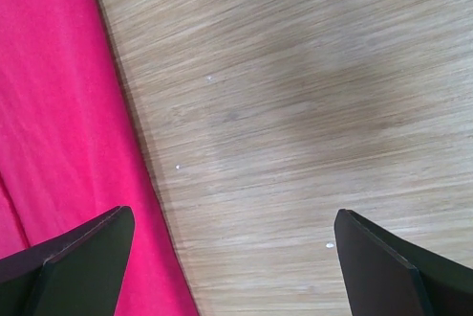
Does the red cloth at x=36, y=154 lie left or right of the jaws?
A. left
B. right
A. left
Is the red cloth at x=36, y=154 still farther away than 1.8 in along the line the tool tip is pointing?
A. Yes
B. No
A. Yes
